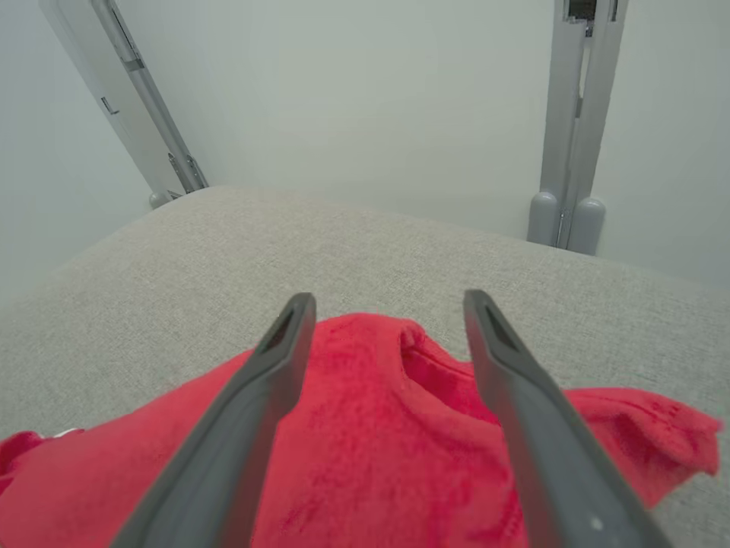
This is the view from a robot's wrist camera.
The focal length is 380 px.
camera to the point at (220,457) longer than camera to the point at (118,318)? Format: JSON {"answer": false}
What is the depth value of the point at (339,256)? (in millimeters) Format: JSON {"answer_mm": 332}
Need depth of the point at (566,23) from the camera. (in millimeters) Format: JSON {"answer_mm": 431}
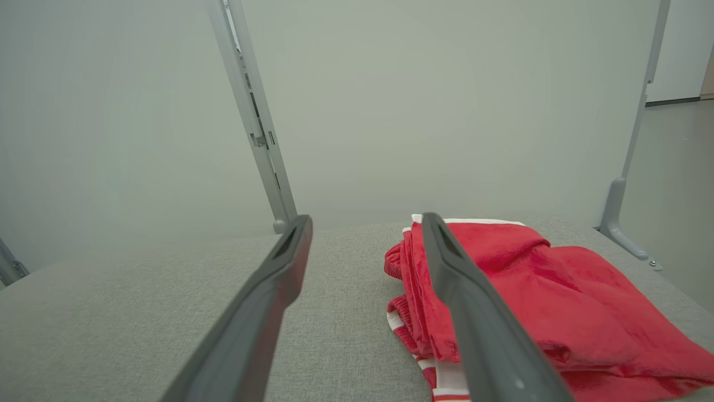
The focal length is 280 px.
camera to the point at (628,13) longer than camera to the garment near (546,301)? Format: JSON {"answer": true}
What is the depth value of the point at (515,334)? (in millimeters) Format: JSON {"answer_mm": 62}
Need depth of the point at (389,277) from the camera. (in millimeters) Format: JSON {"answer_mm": 341}
